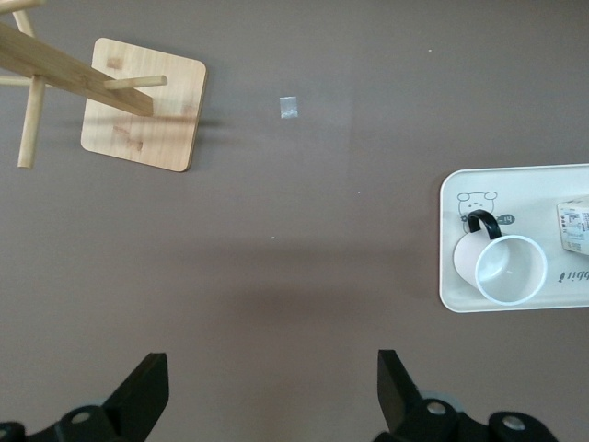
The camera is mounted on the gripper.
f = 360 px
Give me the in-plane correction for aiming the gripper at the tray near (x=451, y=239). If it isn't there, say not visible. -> right 0.242 m and up 0.007 m
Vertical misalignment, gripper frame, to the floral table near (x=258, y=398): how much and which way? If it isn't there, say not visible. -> not visible
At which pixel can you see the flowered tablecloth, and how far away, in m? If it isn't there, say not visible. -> not visible
